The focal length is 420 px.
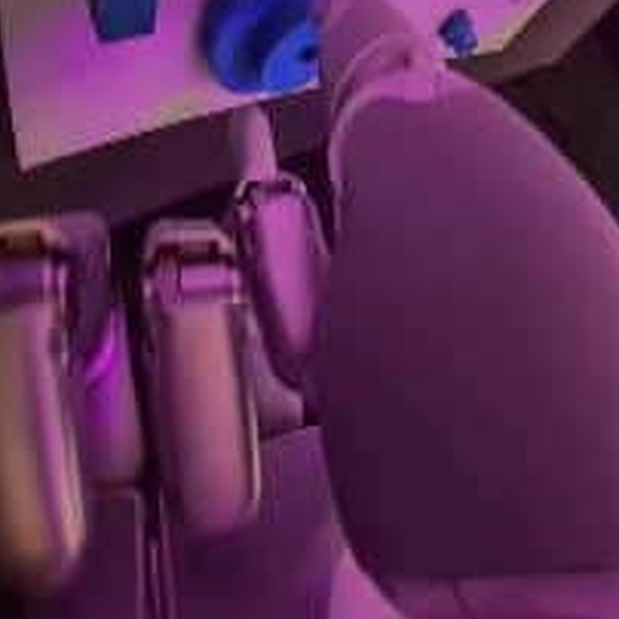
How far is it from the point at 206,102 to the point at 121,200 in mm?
75

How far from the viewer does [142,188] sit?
20.7 centimetres

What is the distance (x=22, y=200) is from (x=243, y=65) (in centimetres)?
10.6

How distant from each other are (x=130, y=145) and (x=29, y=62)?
75 mm

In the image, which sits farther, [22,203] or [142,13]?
[22,203]

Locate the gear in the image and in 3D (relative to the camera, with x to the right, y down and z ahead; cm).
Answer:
[274, 7], at (-1.3, -7.2, 11.1)

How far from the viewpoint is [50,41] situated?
0.298ft

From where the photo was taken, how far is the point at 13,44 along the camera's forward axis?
0.084 metres

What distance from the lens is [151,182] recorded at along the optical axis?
0.681 ft

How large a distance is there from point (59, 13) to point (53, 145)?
5.2 cm

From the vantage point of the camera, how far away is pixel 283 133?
25.2 centimetres

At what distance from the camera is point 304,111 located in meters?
0.241

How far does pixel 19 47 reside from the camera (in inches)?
3.40

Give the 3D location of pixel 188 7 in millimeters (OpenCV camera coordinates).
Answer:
(-39, -71, 109)

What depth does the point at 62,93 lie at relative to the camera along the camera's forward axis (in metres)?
0.110

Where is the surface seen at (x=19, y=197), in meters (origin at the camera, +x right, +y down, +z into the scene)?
(-0.120, -0.029, 0.147)
